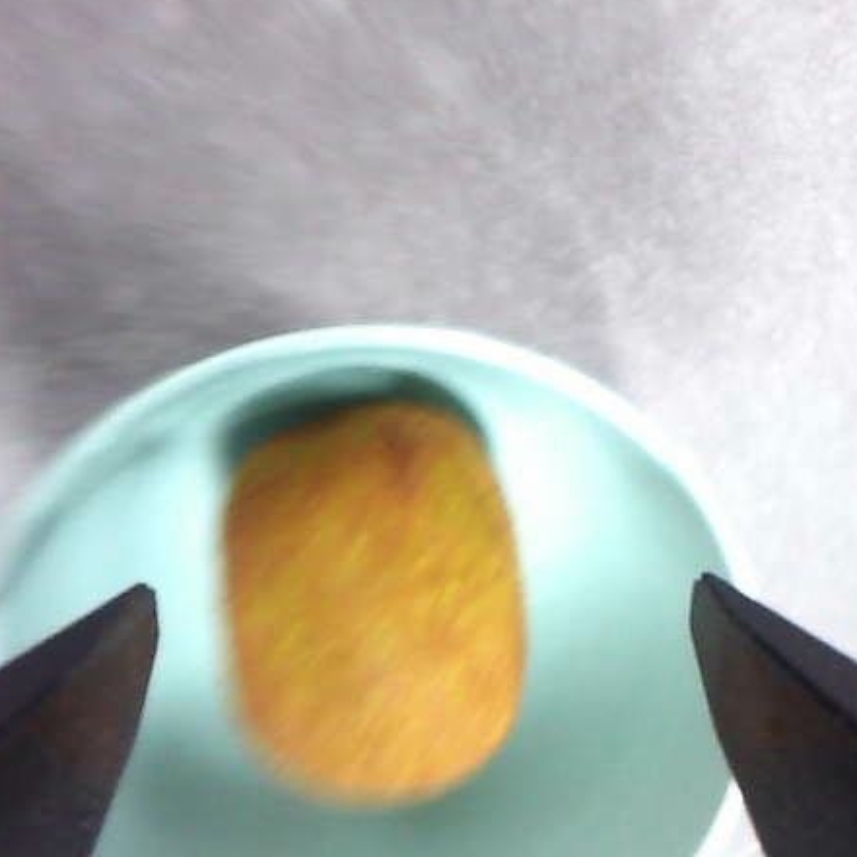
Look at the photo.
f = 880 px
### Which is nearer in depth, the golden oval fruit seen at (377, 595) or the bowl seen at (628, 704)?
That's the golden oval fruit.

